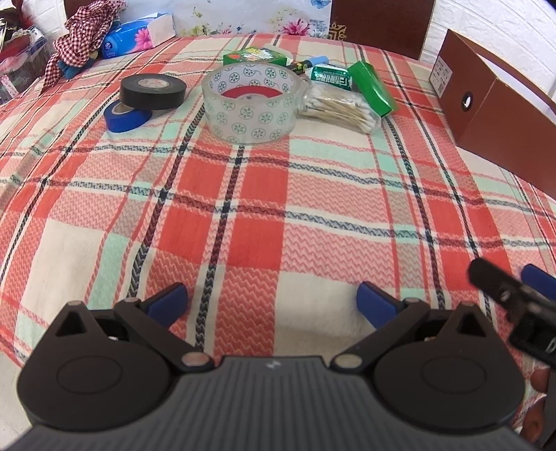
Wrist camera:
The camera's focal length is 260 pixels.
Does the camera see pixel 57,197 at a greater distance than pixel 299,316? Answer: yes
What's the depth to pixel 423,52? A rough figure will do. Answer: about 40cm
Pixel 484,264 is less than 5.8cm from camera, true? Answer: no
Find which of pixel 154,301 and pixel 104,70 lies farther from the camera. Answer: pixel 104,70
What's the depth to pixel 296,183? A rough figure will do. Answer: about 19cm
